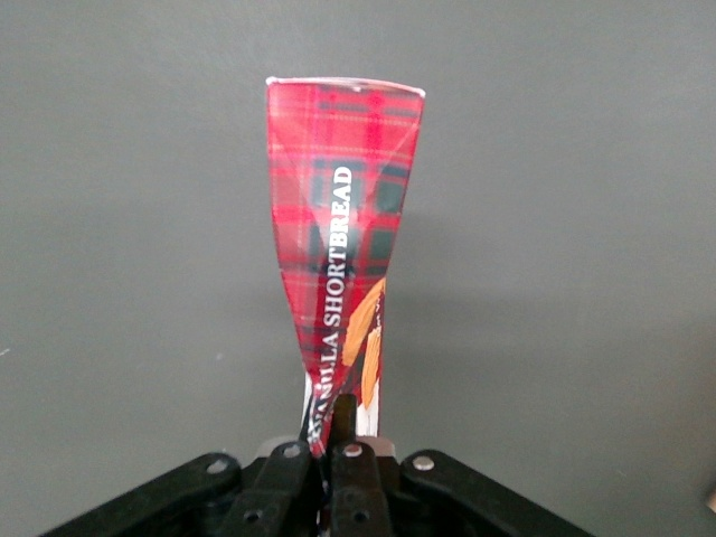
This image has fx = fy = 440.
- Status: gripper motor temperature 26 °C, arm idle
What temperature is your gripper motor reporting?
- 26 °C
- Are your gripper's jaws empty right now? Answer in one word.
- No
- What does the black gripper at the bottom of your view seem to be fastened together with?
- Metal screws or rivets
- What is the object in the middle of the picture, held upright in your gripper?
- It is a red tartan packet of vanilla shortbread.
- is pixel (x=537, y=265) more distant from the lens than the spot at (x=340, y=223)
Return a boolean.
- True
